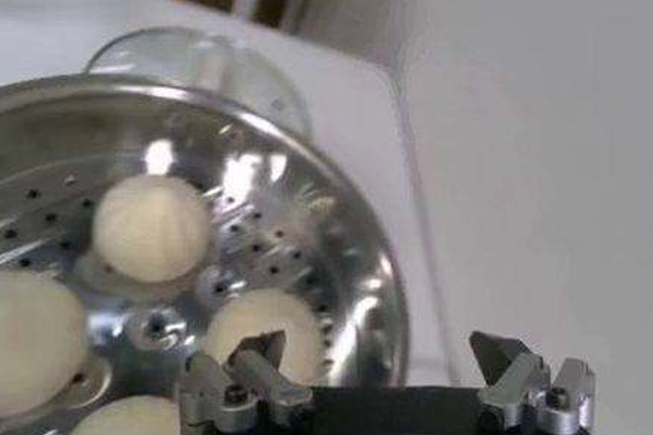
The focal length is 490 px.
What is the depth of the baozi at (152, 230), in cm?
32.1
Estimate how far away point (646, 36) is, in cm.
42.3
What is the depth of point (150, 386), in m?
0.29
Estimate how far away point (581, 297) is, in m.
0.45
